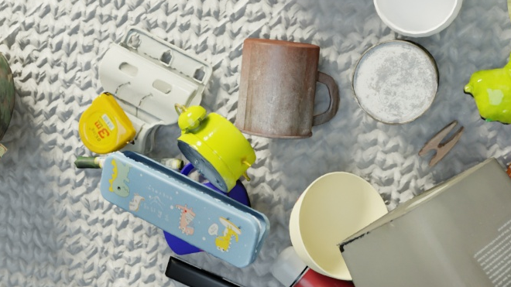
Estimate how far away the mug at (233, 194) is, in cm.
85.3
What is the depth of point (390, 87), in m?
0.74
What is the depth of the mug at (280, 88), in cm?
81.1
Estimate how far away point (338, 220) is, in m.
0.77
